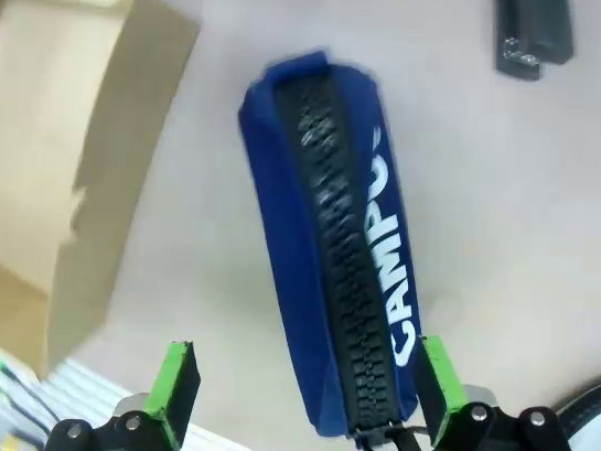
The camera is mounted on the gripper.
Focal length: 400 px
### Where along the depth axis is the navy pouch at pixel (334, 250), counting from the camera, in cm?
approximately 17 centimeters

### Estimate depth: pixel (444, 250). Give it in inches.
approximately 10 inches

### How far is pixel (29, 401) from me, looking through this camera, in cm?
approximately 46 centimeters

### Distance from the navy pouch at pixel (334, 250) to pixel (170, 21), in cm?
approximately 15 centimeters

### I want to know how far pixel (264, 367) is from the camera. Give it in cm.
approximately 28 centimeters

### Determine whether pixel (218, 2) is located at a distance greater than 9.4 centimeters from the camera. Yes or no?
yes

